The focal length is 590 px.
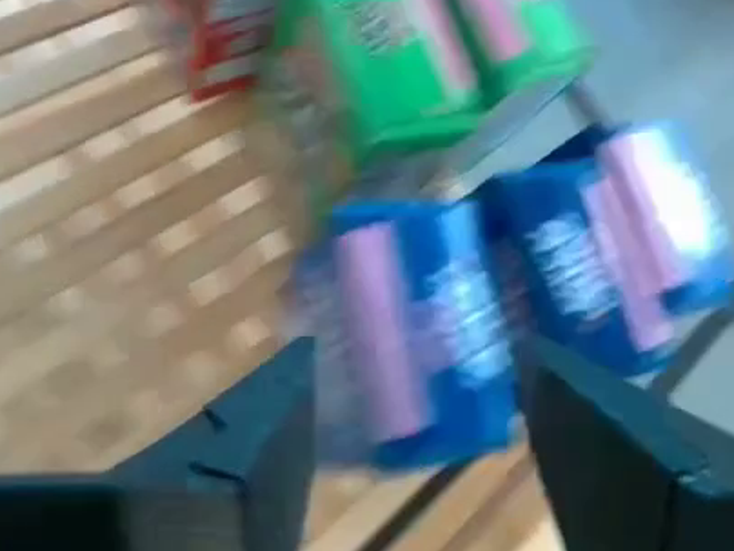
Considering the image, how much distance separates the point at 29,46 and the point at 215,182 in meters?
0.104

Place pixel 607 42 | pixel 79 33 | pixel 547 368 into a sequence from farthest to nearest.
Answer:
1. pixel 607 42
2. pixel 79 33
3. pixel 547 368

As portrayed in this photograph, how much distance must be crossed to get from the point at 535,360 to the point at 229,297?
0.190 metres

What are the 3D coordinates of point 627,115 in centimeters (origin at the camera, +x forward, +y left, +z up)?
(191.3, -85.9, 52.8)

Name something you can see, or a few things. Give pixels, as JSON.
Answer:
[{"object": "blue boxes", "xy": [407, 330]}]

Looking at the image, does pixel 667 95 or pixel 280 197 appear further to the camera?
pixel 667 95

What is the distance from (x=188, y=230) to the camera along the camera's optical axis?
26.6 centimetres

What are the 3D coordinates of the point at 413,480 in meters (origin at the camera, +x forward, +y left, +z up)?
(0.268, -0.021, -0.092)

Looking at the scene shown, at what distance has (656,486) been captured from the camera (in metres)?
0.063

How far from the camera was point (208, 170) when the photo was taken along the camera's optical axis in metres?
0.277

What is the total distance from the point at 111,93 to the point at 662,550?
0.281m

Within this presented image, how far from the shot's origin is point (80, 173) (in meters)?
0.258

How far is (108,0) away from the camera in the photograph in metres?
0.284

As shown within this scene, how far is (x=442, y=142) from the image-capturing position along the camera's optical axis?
19.5 cm

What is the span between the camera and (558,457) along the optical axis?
8.8 cm

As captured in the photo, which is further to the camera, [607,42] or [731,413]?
[607,42]

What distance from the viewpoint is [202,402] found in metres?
0.248

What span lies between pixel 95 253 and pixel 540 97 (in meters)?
0.191
